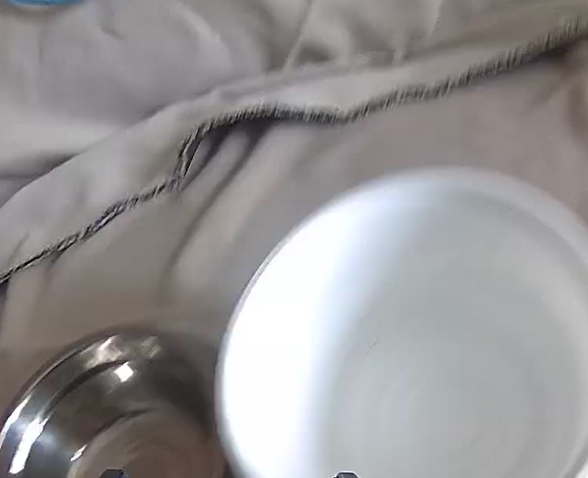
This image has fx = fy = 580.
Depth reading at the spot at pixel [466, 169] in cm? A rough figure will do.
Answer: It's about 41 centimetres away.
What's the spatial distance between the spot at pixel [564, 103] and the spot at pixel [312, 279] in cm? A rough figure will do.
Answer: Straight line: 30 centimetres.
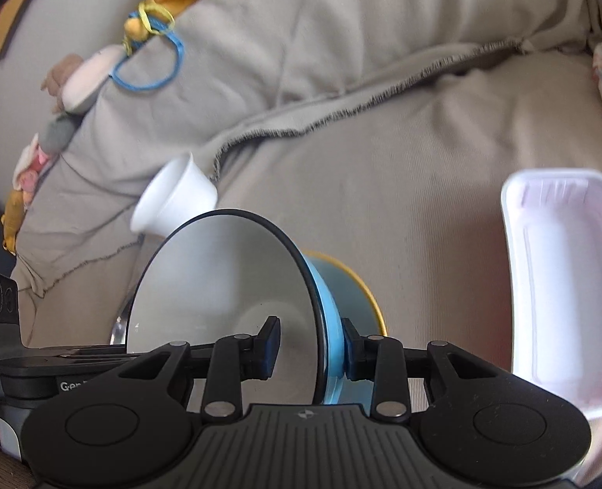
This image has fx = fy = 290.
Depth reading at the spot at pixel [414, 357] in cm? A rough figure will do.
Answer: It's about 8 centimetres away.
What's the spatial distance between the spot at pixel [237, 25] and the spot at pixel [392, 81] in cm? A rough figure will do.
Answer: Straight line: 25 centimetres.
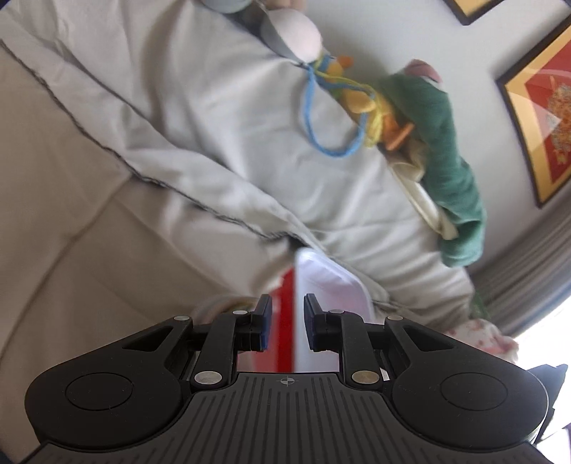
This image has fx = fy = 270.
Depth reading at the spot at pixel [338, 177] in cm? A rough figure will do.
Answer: It's about 56 centimetres away.
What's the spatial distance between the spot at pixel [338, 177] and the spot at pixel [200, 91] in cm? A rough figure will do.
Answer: Straight line: 33 centimetres.
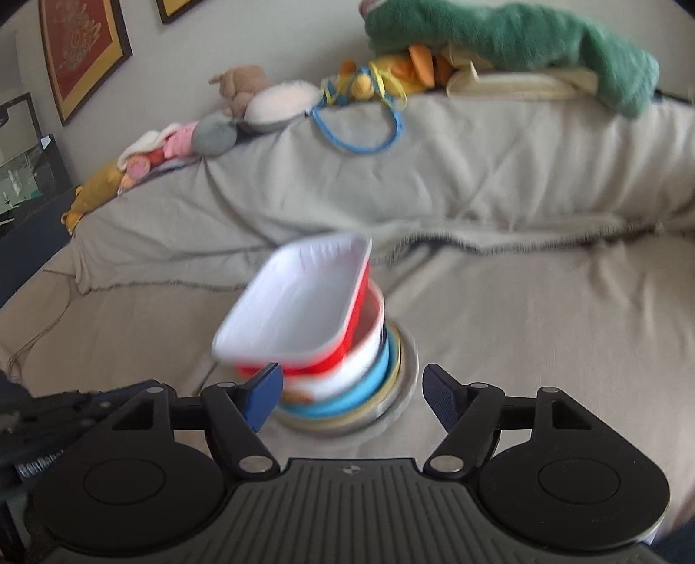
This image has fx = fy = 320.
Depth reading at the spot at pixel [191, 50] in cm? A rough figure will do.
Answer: It's about 69 centimetres away.
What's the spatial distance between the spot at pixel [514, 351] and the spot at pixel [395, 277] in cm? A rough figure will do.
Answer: Straight line: 24 centimetres.
